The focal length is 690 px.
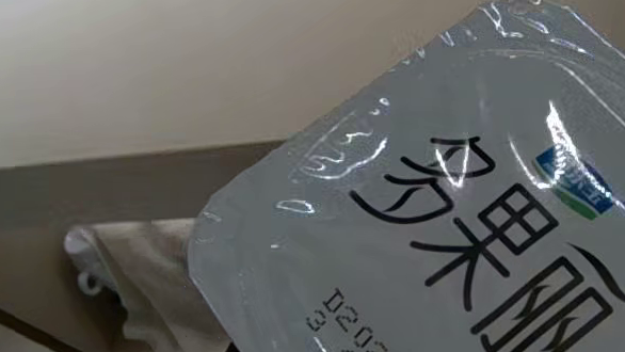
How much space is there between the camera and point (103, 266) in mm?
1022

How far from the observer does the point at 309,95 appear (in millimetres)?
499

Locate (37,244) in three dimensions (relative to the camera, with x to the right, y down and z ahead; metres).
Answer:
(-0.370, 0.098, 1.019)

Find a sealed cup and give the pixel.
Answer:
(510, 286)

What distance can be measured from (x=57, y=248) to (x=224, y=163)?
2.006 ft

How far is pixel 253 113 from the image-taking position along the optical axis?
512mm

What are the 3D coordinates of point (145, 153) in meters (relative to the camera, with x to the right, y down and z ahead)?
(-0.119, -0.015, 0.537)

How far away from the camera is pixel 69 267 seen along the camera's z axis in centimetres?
106.2

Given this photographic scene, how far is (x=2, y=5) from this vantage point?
0.768 meters

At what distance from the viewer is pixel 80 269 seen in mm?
1036

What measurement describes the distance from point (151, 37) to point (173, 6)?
36mm

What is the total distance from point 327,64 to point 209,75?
0.102 meters

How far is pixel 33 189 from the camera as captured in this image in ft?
2.025

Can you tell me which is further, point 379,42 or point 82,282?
point 82,282

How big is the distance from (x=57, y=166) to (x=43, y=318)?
515 millimetres

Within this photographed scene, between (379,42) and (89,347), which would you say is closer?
(379,42)

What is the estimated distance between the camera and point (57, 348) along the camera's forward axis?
103.7 centimetres
